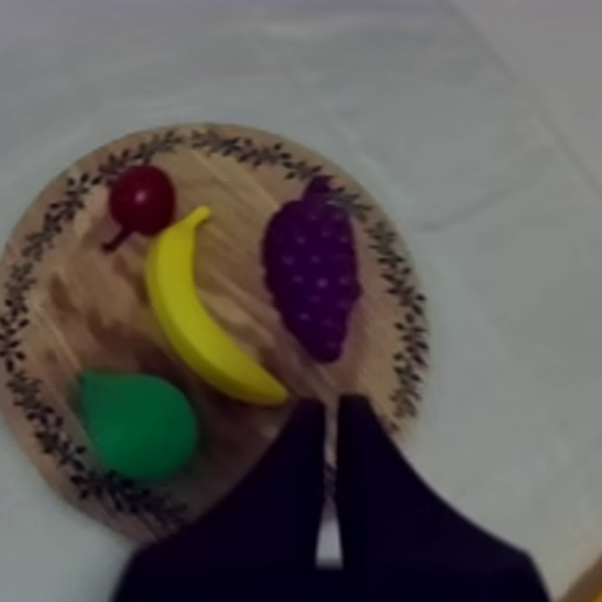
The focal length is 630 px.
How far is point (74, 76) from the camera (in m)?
0.439
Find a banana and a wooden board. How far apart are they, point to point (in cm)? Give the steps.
Banana: at (205, 348), depth ≈ 37.0 cm
Wooden board: at (71, 321), depth ≈ 38.2 cm
Difference across the image ≈ 9.9 cm
Depth difference = 38.2 - 37.0 = 1.2 cm
Total distance = √(difference across the image² + depth difference²) = √(9.9² + 1.2²) = 10.0 cm
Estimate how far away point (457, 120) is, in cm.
52.9
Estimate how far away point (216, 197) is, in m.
0.442
